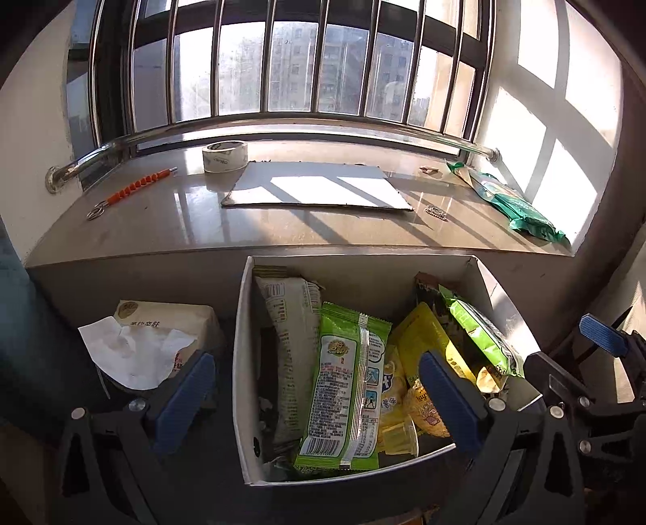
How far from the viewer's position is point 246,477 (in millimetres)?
103

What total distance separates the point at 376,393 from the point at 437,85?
0.746 metres

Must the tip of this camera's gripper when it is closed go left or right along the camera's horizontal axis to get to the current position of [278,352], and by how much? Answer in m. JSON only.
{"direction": "left", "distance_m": 0.037}

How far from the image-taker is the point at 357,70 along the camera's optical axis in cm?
44.8

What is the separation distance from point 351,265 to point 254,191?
0.197 m

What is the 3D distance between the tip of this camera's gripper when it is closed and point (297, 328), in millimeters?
91

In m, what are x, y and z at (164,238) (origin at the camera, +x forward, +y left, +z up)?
(0.260, 0.188, 0.051)

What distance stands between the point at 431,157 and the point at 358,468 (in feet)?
2.803

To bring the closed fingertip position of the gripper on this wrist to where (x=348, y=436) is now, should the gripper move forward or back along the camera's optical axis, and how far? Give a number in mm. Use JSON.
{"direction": "forward", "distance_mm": 42}

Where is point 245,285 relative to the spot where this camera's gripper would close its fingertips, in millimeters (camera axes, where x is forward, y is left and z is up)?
(86, 65, 30)

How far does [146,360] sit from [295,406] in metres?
0.143

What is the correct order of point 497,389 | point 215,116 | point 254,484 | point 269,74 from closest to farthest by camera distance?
point 254,484
point 497,389
point 269,74
point 215,116

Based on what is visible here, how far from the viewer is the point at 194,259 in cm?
25.1

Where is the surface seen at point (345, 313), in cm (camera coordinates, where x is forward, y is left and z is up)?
(23.4, -2.5, -3.1)

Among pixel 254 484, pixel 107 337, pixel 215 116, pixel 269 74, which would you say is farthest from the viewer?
pixel 215 116

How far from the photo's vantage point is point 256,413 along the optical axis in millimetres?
201

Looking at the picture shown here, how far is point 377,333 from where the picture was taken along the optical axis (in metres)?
0.236

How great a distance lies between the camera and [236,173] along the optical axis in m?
0.414

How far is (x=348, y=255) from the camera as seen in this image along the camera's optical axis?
0.259m

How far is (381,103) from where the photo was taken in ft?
1.694

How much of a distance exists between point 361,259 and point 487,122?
0.807 metres

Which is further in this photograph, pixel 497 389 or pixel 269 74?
pixel 269 74

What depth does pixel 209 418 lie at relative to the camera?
8.75 inches

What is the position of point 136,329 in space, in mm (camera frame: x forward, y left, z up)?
(201, 186, -50)

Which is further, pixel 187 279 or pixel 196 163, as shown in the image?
pixel 196 163

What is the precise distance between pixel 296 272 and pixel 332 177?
237mm
